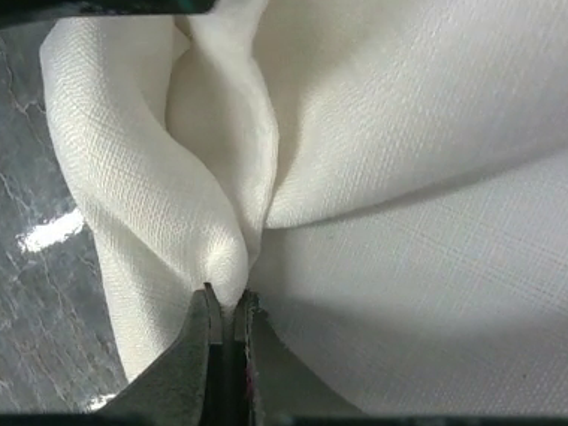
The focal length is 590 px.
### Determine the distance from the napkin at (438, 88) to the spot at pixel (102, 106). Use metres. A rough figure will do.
0.07 m

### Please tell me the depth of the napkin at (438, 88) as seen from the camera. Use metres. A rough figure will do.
0.12 m

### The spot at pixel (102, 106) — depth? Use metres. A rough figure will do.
0.13 m

